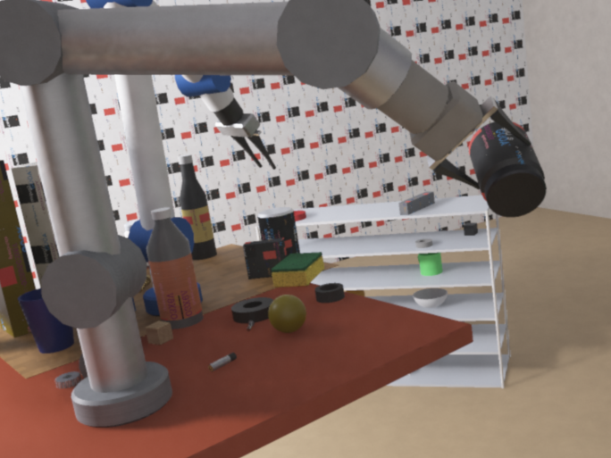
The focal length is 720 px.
* **larger camera distance the ball @ [287, 313] or point [352, 419]:** point [352, 419]
* **distance from camera to the bottle @ [173, 272]:** 114 centimeters
* **d_depth(point [157, 253], point [20, 54]):** 37 centimeters
* **depth reading for point [301, 264]:** 130 centimeters
* **distance from camera to point [256, 271]:** 138 centimeters
* **point [199, 218] depth:** 158 centimeters
* **point [10, 285] observed depth:** 123 centimeters
* **point [301, 264] to the bottle @ [173, 272] dist:** 25 centimeters
